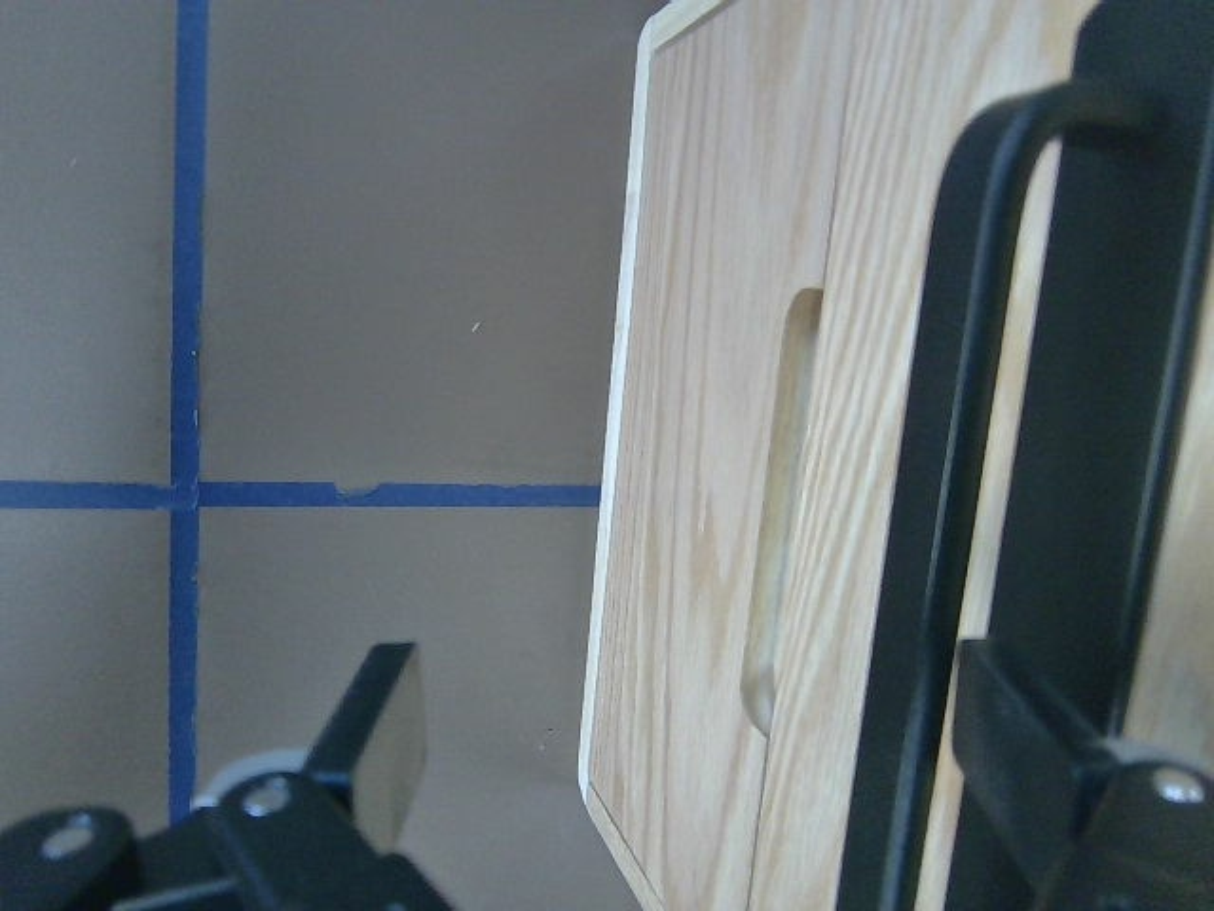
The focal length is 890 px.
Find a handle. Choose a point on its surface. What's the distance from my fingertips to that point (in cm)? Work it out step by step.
Where the fingertips would meet: at (686, 667), depth ≈ 15.9 cm
Handle: at (786, 454), depth ≈ 24.2 cm
Ahead = object depth − fingertip depth = 24.2 − 15.9 = 8.3 cm
Right of the fingertips ≈ 3.3 cm
Down from the fingertips ≈ -3.8 cm
Straight-line distance = √(ahead² + right² + down²) = √(8.3² + 3.3² + (-3.8)²) = 9.7 cm
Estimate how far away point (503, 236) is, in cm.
35.8
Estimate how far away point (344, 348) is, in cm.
34.5
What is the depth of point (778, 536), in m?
0.24
